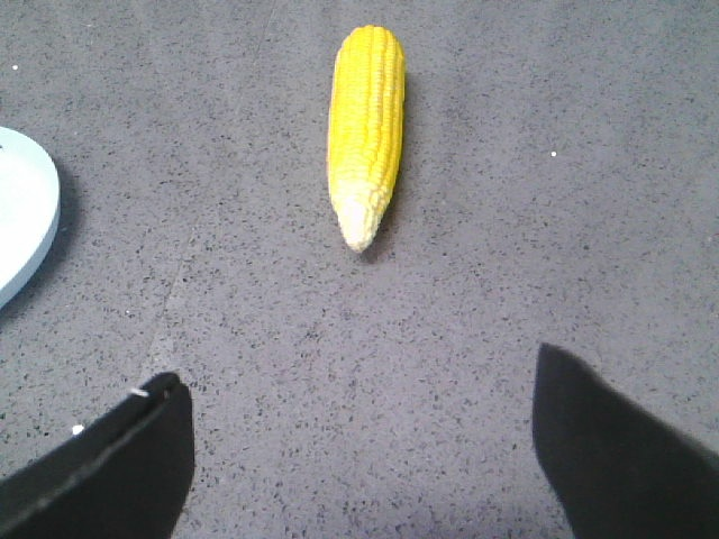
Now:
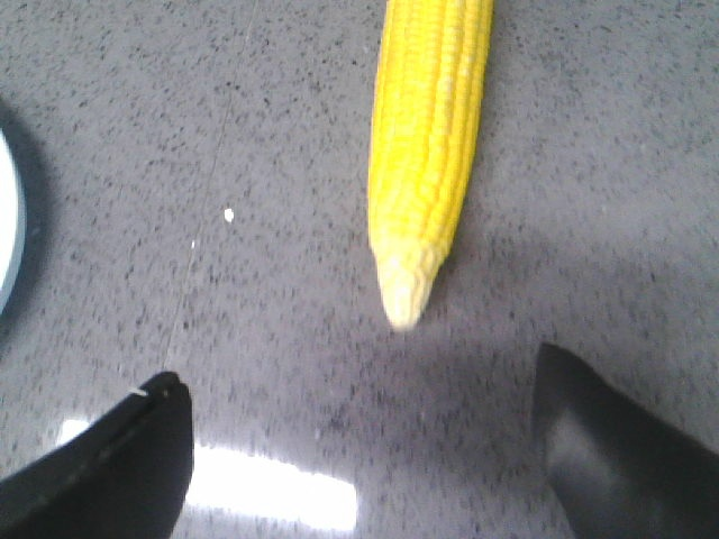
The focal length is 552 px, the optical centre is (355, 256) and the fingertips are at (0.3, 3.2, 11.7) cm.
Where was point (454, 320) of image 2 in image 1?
[401, 260]
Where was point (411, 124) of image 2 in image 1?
[354, 119]
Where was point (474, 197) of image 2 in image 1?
[408, 187]
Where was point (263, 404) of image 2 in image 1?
[249, 326]
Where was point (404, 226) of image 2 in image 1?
[355, 175]
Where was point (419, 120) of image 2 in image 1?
[359, 116]
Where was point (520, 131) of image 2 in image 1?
[435, 150]
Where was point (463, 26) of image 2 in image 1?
[384, 71]
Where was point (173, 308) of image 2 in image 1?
[175, 269]
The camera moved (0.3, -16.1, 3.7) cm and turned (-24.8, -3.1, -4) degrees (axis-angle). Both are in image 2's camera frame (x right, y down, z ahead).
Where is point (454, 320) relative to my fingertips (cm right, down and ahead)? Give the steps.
Same point in image 1: (401, 260)
Lens distortion: small
Corrected for the turn = (401, 260) rotated by (24.8, 3.1, 4) degrees = (446, 10)
Shift in y = 10 − 320 = -310 px
Pixels from centre = 10 − 256 = -246 px
Depth = (focal length × move down − pixels from centre × move ahead) ÷ shift = (552 × (-16.1) − (-246) × 3.7) ÷ (-310) = (-8887.2 − (-910.2)) ÷ (-310) = -7977 ÷ (-310) = 25.7 cm
Right of the camera = (x − centre x) × depth ÷ focal length = (454 − 355) × 25.7 ÷ 552 = 4.6 cm
Down from the camera = (y − centre y) × depth ÷ focal length = (320 − 256) × 25.7 ÷ 552 = 3.0 cm
Offset = (right, down, depth) − fingertips = (4.6, 3.0, 25.7) − (0.3, 3.2, 11.7) = (4.3, -0.2, 14.0) cm
Between the fingers? no
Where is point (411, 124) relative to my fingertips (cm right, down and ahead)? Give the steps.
Same point in image 1: (354, 119)
Lens distortion: small
Corrected for the turn = (354, 119) rotated by (24.8, 3.1, 4) degrees = (410, -186)
Shift in y = -186 − 124 = -310 px
Pixels from centre = -186 − 256 = -442 px
Depth = (focal length × move down − pixels from centre × move ahead) ÷ shift = (552 × (-16.1) − (-442) × 3.7) ÷ (-310) = (-8887.2 − (-1635.4)) ÷ (-310) = -7251.8 ÷ (-310) = 23.4 cm
Right of the camera = (x − centre x) × depth ÷ focal length = (411 − 355) × 23.4 ÷ 552 = 2.4 cm
Down from the camera = (y − centre y) × depth ÷ focal length = (124 − 256) × 23.4 ÷ 552 = -5.6 cm
Offset = (right, down, depth) − fingertips = (2.4, -5.6, 23.4) − (0.3, 3.2, 11.7) = (2.1, -8.8, 11.7) cm
Between the fingers? no
